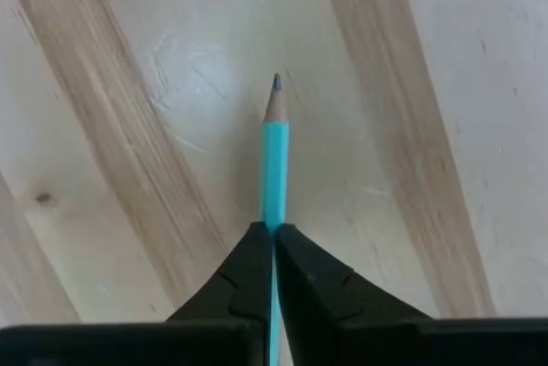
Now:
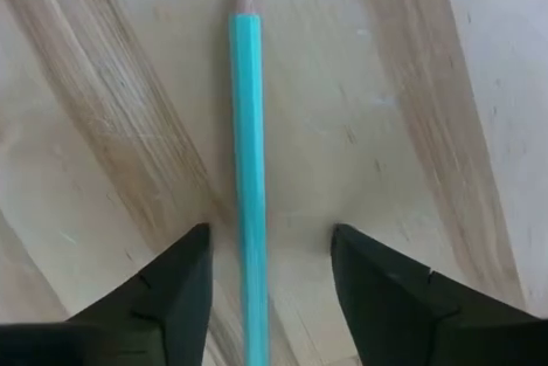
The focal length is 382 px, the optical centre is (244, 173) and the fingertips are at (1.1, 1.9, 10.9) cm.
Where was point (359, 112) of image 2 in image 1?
[359, 200]
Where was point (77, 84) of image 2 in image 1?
[120, 165]
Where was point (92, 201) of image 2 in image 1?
[125, 259]
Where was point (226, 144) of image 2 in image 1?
[240, 219]
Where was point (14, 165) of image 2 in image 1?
[64, 226]
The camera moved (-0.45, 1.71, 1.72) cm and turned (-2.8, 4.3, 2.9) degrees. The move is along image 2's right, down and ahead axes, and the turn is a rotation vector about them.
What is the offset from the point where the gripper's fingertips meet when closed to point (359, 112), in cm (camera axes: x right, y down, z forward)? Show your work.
In image 1: (359, 200)
Lens distortion: small
Without the rotation = (359, 200) rotated by (2.8, -4.3, -2.9) degrees = (329, 176)
Shift in y = 176 - 112 = 64 px
Pixels from centre = 176 - 173 = 3 px
Depth = (focal length * move down - pixels from centre * move ahead) / shift = (382 * 1.71 - 3 * 1.72) / 64 = (653.22 - 5.16) / 64 = 648.06 / 64 = 10.1 cm
Right of the camera = (x - centre x) * depth / focal length = (359 - 244) * 10.1 / 382 = 3.0 cm
Down from the camera = (y - centre y) * depth / focal length = (112 - 173) * 10.1 / 382 = -1.6 cm
Offset = (right, down, depth) - fingertips = (3.0, -1.6, 10.1) - (1.1, 1.9, 10.9) = (1.9, -3.5, -0.8) cm
Is that point where the fingertips would close? no
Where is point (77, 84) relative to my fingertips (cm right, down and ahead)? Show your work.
In image 1: (120, 165)
Lens distortion: small
Without the rotation = (120, 165) rotated by (2.8, -4.3, -2.9) degrees = (86, 153)
Shift in y = 153 - 84 = 69 px
Pixels from centre = 153 - 173 = -20 px
Depth = (focal length * move down - pixels from centre * move ahead) / shift = (382 * 1.71 - (-20) * 1.72) / 69 = (653.22 - (-34.4)) / 69 = 687.62 / 69 = 10.0 cm
Right of the camera = (x - centre x) * depth / focal length = (77 - 244) * 10.0 / 382 = -4.4 cm
Down from the camera = (y - centre y) * depth / focal length = (84 - 173) * 10.0 / 382 = -2.3 cm
Offset = (right, down, depth) - fingertips = (-4.4, -2.3, 10.0) - (1.1, 1.9, 10.9) = (-5.5, -4.2, -0.9) cm
Is that point where the fingertips would close? no
